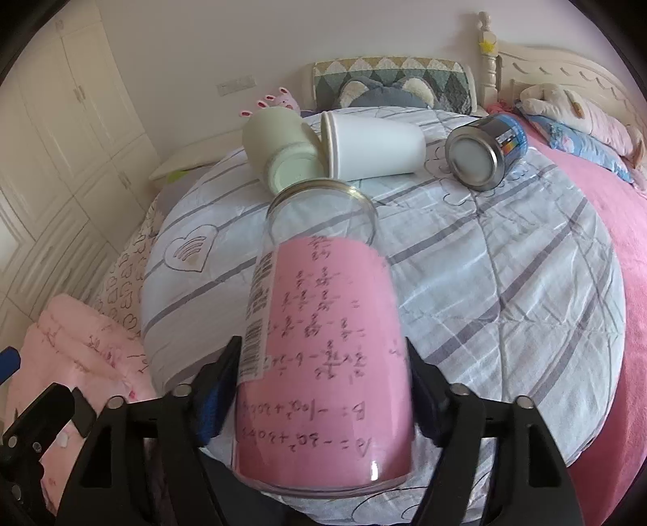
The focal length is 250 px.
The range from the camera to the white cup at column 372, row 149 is 190 millimetres.
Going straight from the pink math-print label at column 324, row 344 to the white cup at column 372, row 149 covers 181 millimetres.
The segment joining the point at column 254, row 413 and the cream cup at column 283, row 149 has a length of 188 millimetres.
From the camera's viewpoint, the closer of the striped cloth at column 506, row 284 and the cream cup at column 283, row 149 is the striped cloth.
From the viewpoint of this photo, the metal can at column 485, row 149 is 157 millimetres away.
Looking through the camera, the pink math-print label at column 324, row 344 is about 69 millimetres away.
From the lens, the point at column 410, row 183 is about 212 millimetres away.
